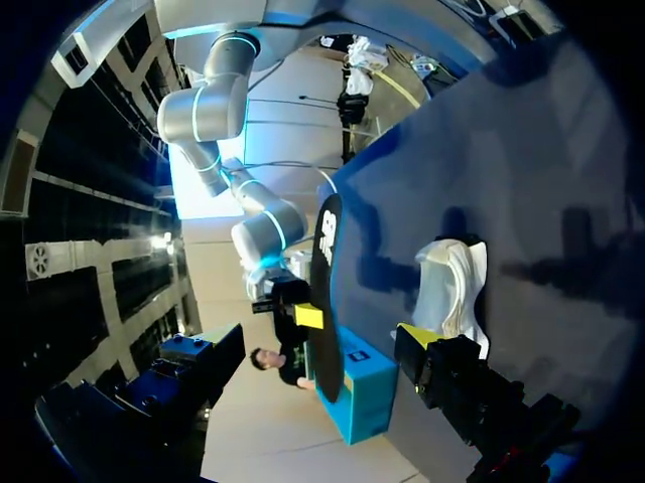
Q: Does the surface at (x=334, y=391) appear closer to the camera than the surface at (x=486, y=230) in this picture? Reply YES or NO.
A: YES
Q: Between the surface at (x=229, y=153) and the surface at (x=154, y=255), which is nearer the lens?
A: The surface at (x=229, y=153)
Q: What's the distance from my viewpoint to the surface at (x=215, y=154)? No need to be exact. Say it as you would aloud.
A: Five hundred one millimetres
